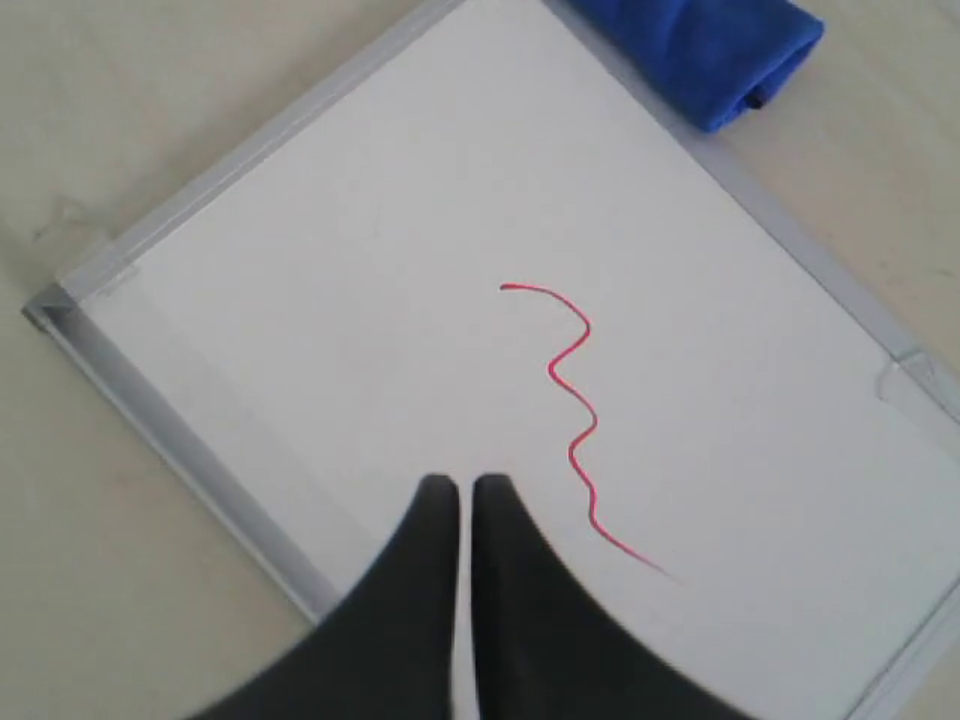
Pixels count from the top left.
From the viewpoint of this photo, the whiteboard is 369 mm away.
